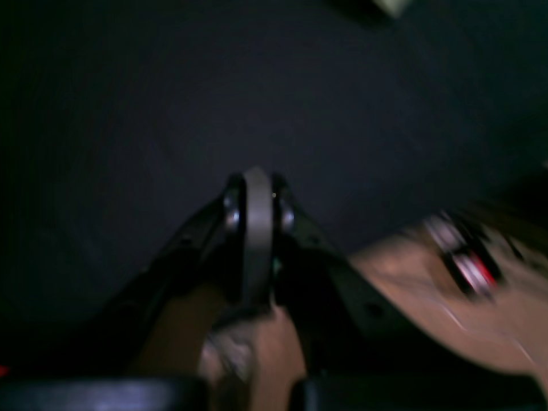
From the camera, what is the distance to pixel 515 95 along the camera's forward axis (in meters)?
0.163

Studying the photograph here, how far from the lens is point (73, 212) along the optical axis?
21.4 centimetres

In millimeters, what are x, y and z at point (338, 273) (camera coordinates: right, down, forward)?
(15, 16, 74)

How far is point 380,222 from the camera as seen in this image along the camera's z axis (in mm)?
185

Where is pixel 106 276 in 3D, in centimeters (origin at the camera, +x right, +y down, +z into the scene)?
(-12.3, 5.2, 22.0)

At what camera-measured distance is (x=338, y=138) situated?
0.588ft

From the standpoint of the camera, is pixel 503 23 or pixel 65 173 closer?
pixel 503 23

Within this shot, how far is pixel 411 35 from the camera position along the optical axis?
164 millimetres

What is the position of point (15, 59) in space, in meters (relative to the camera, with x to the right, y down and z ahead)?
(-0.177, -0.100, 0.200)

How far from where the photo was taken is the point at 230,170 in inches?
7.56

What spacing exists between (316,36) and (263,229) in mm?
128

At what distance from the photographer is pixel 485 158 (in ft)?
0.562

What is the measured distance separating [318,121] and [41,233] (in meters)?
0.217

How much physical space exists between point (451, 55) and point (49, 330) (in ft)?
1.098

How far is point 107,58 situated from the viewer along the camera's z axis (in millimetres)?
191

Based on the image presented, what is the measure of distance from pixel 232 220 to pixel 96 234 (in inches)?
6.53

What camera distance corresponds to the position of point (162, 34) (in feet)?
0.600

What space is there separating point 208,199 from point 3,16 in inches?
7.36

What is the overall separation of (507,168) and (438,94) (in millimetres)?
54
